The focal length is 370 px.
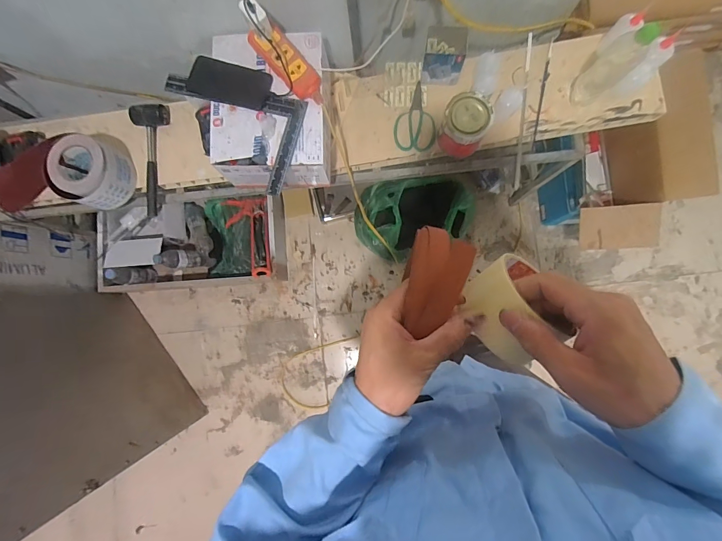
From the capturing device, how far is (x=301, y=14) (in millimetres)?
719

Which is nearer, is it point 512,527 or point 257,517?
point 512,527

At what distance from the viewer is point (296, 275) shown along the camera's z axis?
1.35 m

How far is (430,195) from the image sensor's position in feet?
3.85

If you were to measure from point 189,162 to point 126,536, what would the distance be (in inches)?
51.23

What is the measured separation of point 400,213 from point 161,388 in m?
0.97

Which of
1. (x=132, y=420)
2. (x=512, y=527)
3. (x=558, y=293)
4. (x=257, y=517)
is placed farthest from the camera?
(x=132, y=420)

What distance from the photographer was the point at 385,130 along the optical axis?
0.88 m

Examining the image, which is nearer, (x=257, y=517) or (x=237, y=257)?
(x=257, y=517)

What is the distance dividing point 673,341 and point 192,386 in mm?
1674

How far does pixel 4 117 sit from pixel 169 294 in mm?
681

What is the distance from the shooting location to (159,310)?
1.38 meters

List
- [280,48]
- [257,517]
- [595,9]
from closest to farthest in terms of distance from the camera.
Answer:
1. [257,517]
2. [280,48]
3. [595,9]

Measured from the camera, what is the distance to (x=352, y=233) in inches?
53.52

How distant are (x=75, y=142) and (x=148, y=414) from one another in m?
0.76

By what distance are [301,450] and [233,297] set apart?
1124 millimetres

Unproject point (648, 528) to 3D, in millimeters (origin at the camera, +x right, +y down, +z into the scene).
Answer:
(157, 141, 202)

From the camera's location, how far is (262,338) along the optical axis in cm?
135.0

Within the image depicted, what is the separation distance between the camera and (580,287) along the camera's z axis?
0.846 ft

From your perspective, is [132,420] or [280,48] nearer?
[280,48]

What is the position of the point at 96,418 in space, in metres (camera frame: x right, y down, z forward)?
(-0.669, 0.374, 0.938)

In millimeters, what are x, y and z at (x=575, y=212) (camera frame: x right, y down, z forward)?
(647, -176, 1120)

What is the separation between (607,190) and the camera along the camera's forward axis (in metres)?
1.29
